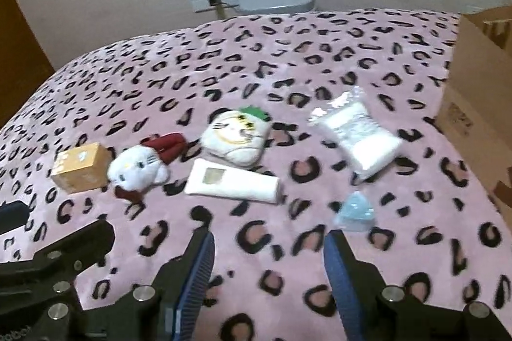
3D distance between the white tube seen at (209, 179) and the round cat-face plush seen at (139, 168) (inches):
4
